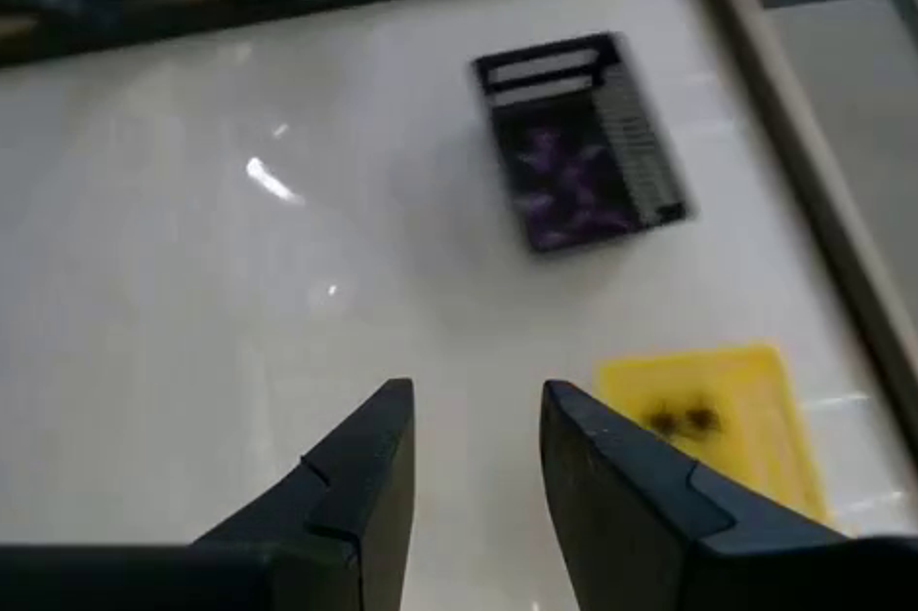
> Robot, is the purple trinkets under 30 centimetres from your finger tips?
No
